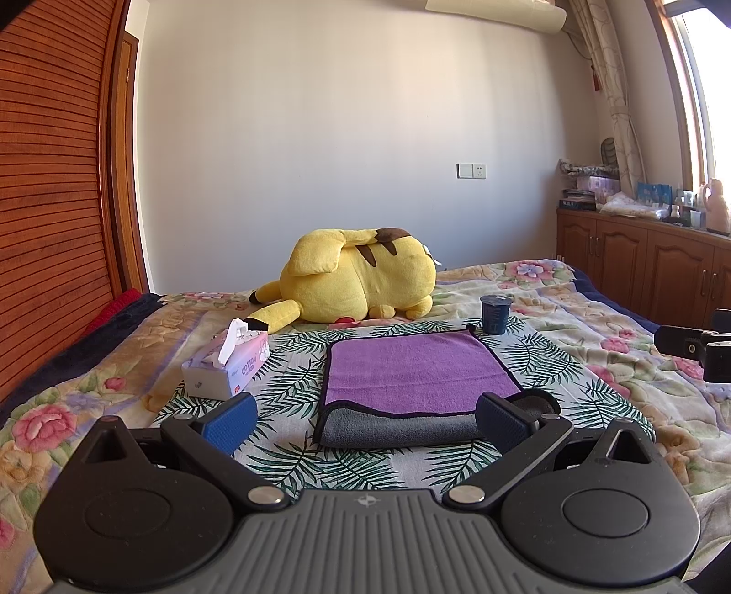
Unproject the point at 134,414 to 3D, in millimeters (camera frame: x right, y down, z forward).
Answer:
(-376, 157, 435)

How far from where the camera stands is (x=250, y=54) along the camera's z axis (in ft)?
4.53

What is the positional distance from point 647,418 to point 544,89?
6.772 ft

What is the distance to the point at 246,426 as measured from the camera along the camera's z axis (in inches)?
4.82

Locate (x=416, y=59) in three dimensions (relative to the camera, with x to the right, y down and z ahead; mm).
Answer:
(266, -1418, 1474)

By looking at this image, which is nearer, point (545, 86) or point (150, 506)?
point (150, 506)

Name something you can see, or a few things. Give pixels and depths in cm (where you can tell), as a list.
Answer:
- yellow plush toy (361,278): 80.9 cm
- purple towel (414,368): 53.3 cm
- dark blue cup (495,314): 63.9 cm
- wooden wardrobe (50,205)
- tissue box (229,365): 45.8 cm

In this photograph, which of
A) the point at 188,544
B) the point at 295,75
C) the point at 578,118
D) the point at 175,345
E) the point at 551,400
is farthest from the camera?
the point at 578,118

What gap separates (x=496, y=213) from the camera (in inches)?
70.95

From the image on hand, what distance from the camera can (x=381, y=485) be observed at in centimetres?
30.4

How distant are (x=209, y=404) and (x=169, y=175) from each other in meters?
1.71

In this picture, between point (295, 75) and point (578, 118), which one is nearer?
point (295, 75)

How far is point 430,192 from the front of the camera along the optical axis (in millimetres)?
1745

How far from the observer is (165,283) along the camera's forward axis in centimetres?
178.0

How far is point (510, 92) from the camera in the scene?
1.56 metres

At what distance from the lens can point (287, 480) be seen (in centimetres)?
31.6

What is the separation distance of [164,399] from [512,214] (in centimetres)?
192.4

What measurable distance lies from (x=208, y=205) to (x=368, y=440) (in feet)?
5.72
